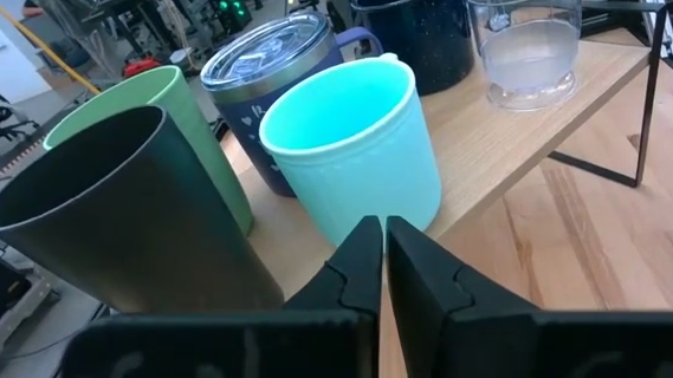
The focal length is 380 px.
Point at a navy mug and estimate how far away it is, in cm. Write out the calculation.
Position in the image: (289, 49)
Edges: (241, 144), (319, 15)
Apparent span = √((319 − 241)² + (144 − 15)²) = 151 px
Physical span ≈ 11.0 cm
Depth = focal length × physical span ÷ apparent span = 380 × 11.0 ÷ 151 = 27.7 cm
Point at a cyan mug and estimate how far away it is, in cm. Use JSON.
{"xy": [351, 104], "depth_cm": 23.8}
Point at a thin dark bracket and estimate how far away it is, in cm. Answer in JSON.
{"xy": [609, 6], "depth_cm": 28.8}
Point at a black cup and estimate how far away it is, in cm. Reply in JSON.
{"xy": [409, 5], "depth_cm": 29.6}
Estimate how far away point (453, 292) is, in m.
0.064
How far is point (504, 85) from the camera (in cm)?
28.4
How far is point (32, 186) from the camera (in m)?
0.164
